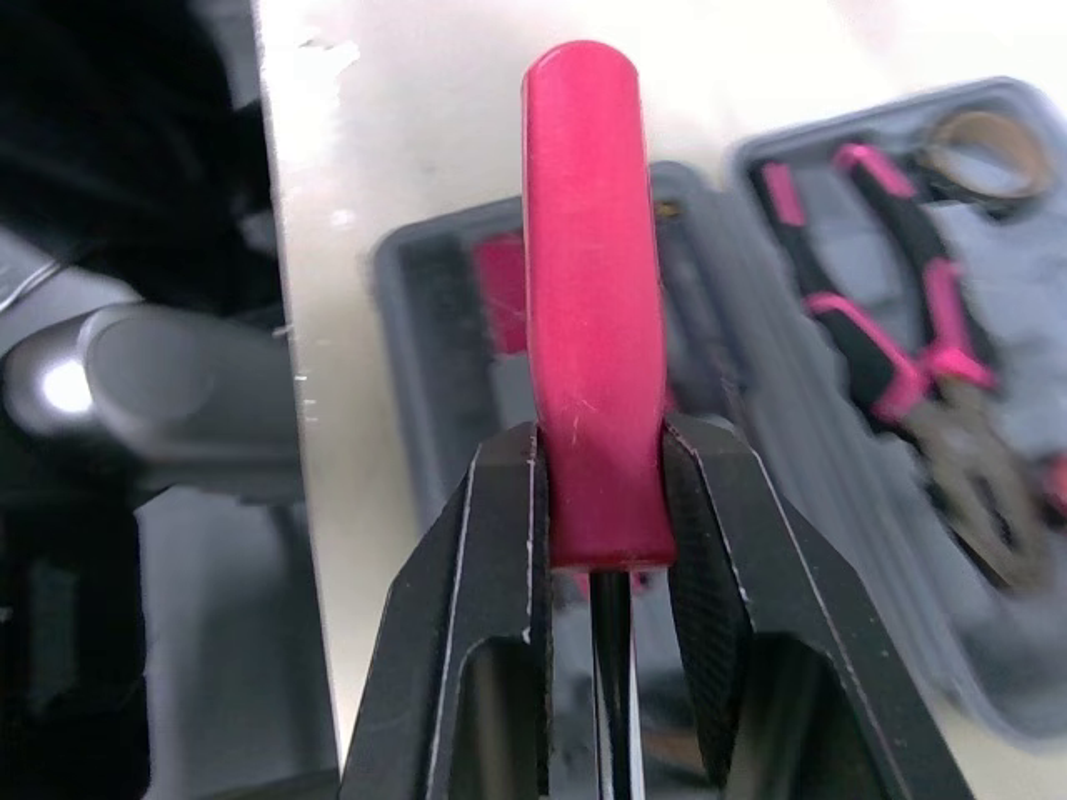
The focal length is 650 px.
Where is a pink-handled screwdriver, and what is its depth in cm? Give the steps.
Pixel: (587, 284)
Endpoints: (539, 424), (662, 415)
Size in the image = sqrt((662 - 539)**2 + (424 - 415)**2) = 123 px
Physical size ~ 1.8 cm
Distance from the camera = focal length * physical size / size in the image = 650 * 1.8 / 123 = 9.5 cm
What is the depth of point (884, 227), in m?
0.207
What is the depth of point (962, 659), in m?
0.159
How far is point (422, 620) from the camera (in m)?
0.060
